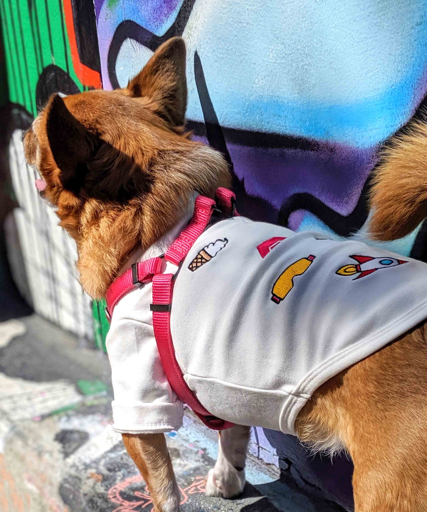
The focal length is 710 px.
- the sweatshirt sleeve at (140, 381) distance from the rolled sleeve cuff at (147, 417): 4 cm
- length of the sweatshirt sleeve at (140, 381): 13 cm
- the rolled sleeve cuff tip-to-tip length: 7 cm
